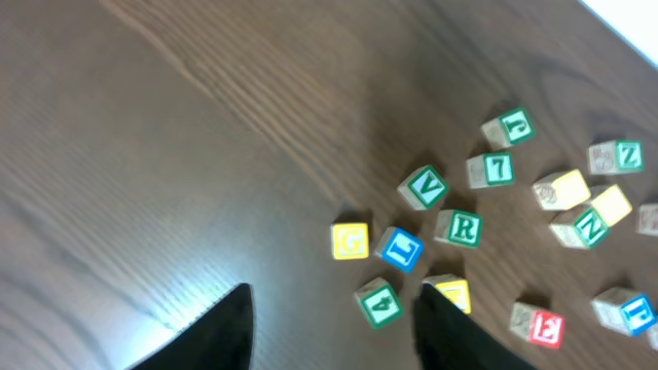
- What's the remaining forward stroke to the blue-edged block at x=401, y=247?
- approximately 170 mm
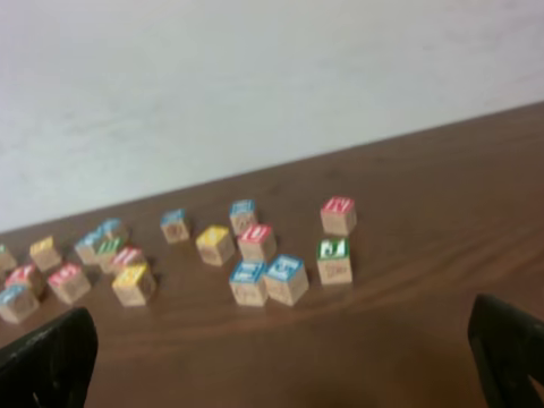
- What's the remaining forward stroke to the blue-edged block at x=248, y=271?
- approximately 222 mm
